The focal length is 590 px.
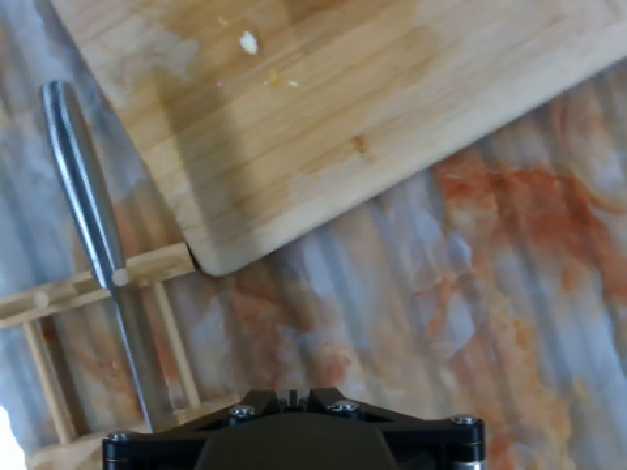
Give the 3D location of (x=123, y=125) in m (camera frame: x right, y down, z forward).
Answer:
(-0.126, -0.072, 0.391)

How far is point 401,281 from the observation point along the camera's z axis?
39.9cm

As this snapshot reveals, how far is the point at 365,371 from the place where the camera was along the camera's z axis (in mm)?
404

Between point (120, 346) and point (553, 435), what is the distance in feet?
0.99

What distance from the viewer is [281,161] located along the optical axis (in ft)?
1.26

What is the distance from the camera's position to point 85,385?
417mm

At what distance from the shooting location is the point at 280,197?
1.261ft

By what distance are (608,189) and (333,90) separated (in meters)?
0.19

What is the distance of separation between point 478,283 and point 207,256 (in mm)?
182

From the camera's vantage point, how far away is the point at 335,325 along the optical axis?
404 millimetres

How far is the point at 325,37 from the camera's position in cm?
37.8

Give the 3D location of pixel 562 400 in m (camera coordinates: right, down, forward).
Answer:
(0.165, 0.109, 0.395)

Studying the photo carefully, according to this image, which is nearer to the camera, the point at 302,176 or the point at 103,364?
the point at 302,176

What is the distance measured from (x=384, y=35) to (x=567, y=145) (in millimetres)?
138

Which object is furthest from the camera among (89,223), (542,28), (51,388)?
(51,388)

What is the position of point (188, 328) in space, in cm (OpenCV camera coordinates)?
(-8.8, 6.6, 41.1)

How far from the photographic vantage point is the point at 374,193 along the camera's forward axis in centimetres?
38.1

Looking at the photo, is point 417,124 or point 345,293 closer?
point 417,124

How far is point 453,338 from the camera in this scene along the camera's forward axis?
398 millimetres

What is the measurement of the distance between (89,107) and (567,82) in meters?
0.31

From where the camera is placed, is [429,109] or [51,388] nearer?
[429,109]

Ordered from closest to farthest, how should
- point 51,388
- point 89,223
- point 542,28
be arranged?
1. point 89,223
2. point 542,28
3. point 51,388

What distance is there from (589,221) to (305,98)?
201mm
